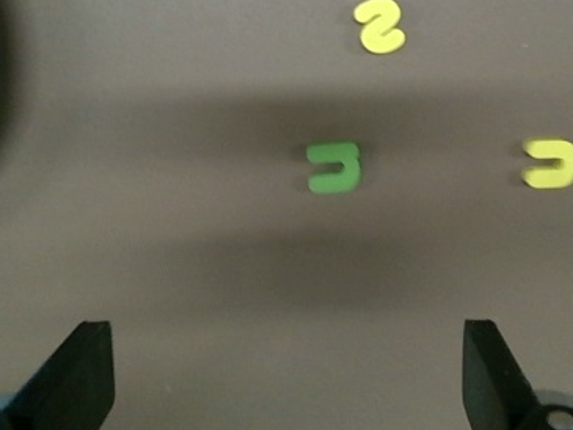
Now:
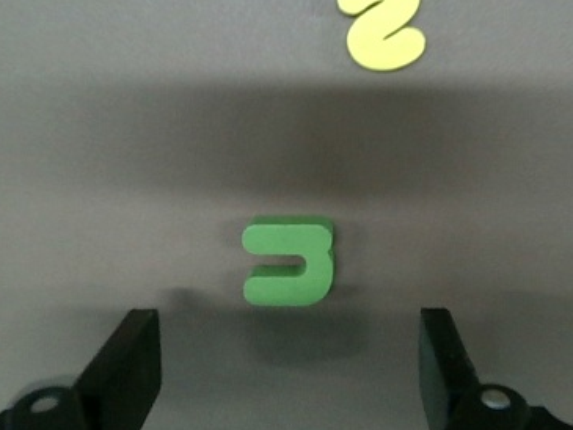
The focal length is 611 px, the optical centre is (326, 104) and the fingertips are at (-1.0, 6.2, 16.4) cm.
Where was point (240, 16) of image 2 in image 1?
[298, 27]
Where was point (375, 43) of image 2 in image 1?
[377, 38]
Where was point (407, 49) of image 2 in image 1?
[395, 40]
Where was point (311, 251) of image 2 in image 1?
[347, 159]
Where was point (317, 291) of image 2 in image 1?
[352, 182]
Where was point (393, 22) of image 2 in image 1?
[386, 26]
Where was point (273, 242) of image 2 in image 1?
[324, 155]
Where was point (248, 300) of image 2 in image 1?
[312, 190]
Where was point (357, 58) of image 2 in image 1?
[367, 47]
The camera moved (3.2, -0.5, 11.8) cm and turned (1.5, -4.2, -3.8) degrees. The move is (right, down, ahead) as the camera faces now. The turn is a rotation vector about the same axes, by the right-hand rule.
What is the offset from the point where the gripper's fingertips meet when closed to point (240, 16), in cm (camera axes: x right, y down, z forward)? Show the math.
Same point in image 1: (298, 27)
Lens distortion: small
With the camera's turn undone = (298, 27) rotated by (-1.5, 4.2, 3.8) degrees = (347, 43)
Shift in x = 347 - 240 = 107 px
Pixels from centre = 347 - 326 = 21 px
Depth = (focal length × move right - pixels from centre × move ahead) / shift = (611 × 3.2 - 21 × 11.8) / 107 = (1955.2 - 247.8) / 107 = 1707.4 / 107 = 16.0 cm
Right of the camera = (x - centre x) × depth / focal length = (240 - 326) × 16.0 / 611 = -2.3 cm
Down from the camera = (y - centre y) × depth / focal length = (16 - 104) × 16.0 / 611 = -2.3 cm
Offset = (right, down, depth) - fingertips = (-2.3, -2.3, 16.0) - (-1.0, 6.2, 16.4) = (-1.3, -8.5, -0.4) cm
Would closing now pinch that exact spot? no
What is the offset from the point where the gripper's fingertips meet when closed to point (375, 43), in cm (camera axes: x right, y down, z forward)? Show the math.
Same point in image 1: (377, 38)
Lens distortion: small
With the camera's turn undone = (377, 38) rotated by (-1.5, 4.2, 3.8) degrees = (426, 59)
Shift in x = 426 - 375 = 51 px
Pixels from centre = 426 - 326 = 100 px
Depth = (focal length × move right - pixels from centre × move ahead) / shift = (611 × 3.2 - 100 × 11.8) / 51 = (1955.2 - 1180) / 51 = 775.2 / 51 = 15.2 cm
Right of the camera = (x - centre x) × depth / focal length = (375 - 326) × 15.2 / 611 = 1.2 cm
Down from the camera = (y - centre y) × depth / focal length = (43 - 104) × 15.2 / 611 = -1.5 cm
Offset = (right, down, depth) - fingertips = (1.2, -1.5, 15.2) - (-1.0, 6.2, 16.4) = (2.2, -7.7, -1.2) cm
Would closing now pinch that exact spot? no
